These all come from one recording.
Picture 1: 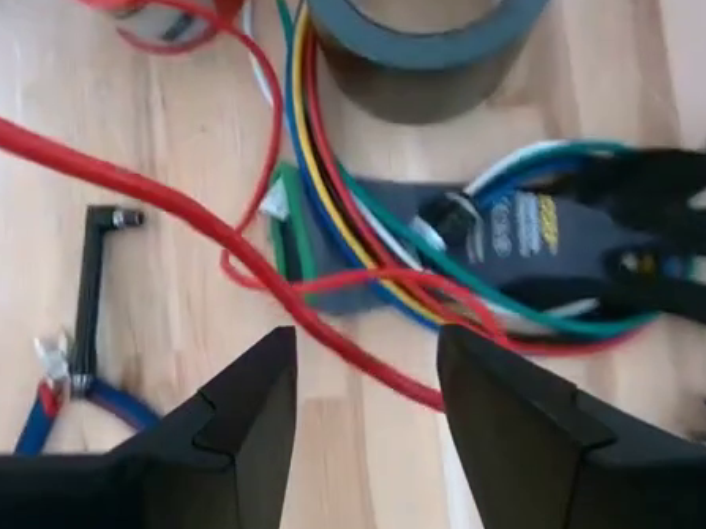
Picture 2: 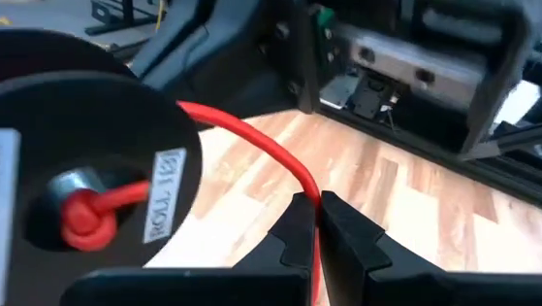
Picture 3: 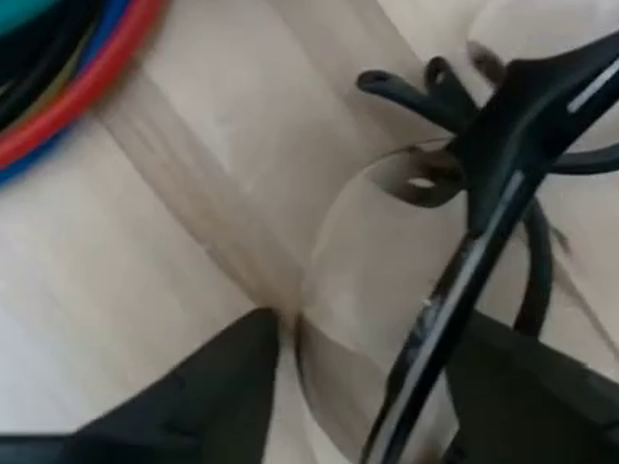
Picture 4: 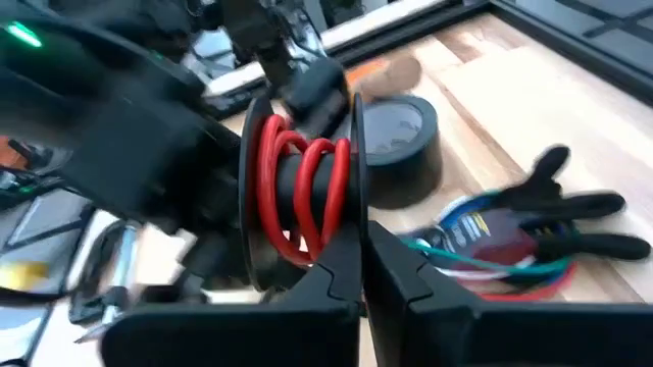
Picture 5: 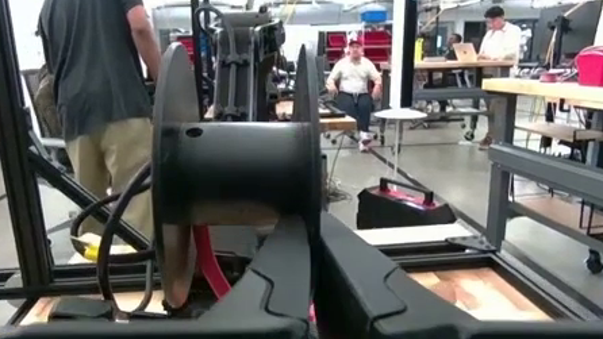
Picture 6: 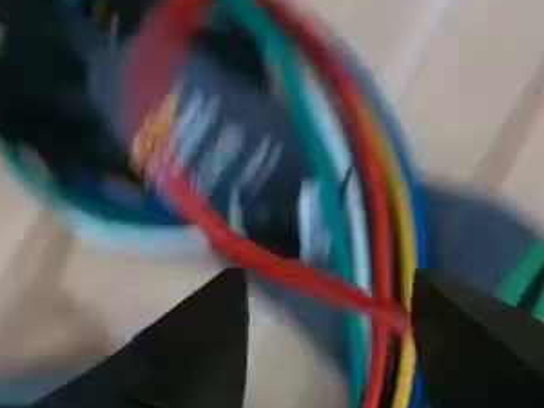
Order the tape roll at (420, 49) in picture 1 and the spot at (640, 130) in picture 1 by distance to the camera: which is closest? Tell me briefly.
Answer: Going with the tape roll at (420, 49) in picture 1.
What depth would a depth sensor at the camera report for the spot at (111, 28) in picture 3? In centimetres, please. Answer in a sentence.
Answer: I'd say 9.3 centimetres.
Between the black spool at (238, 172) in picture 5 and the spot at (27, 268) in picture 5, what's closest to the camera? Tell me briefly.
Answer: the black spool at (238, 172) in picture 5
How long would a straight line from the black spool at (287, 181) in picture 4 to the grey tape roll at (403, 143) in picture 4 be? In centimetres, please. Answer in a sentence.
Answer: The distance is about 21.6 centimetres.
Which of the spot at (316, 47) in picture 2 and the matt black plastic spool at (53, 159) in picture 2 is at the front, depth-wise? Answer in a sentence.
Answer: The matt black plastic spool at (53, 159) in picture 2 is the nearer one.
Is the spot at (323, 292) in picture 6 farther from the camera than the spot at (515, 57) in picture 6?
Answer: no
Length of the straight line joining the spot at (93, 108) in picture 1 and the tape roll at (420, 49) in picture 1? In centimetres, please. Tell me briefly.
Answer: approx 19.9 centimetres
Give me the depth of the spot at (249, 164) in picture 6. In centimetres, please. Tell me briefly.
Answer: Approximately 17.9 centimetres.
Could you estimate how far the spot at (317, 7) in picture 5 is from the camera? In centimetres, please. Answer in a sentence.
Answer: I'd say 497.0 centimetres.
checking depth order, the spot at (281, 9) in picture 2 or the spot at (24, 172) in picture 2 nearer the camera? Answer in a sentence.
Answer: The spot at (24, 172) in picture 2 is in front.
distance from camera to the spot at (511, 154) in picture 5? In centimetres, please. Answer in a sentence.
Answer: It's 199.7 centimetres away.
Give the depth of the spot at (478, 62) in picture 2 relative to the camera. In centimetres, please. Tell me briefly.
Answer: 8.1 centimetres, roughly.
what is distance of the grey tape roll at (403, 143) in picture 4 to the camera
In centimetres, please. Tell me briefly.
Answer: Approximately 31.3 centimetres.
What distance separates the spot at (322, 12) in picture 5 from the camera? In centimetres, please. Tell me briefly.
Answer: Roughly 500.1 centimetres from the viewpoint.
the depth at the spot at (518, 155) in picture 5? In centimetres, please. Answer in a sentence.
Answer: The camera is 196.1 centimetres from the spot at (518, 155) in picture 5.
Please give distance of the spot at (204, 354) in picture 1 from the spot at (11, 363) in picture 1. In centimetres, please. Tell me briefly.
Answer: Close to 12.0 centimetres.
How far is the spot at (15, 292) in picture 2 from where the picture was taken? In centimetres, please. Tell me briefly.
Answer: 6.9 centimetres from the camera.
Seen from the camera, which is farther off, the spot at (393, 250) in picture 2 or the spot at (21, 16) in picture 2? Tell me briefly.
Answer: Farther: the spot at (21, 16) in picture 2
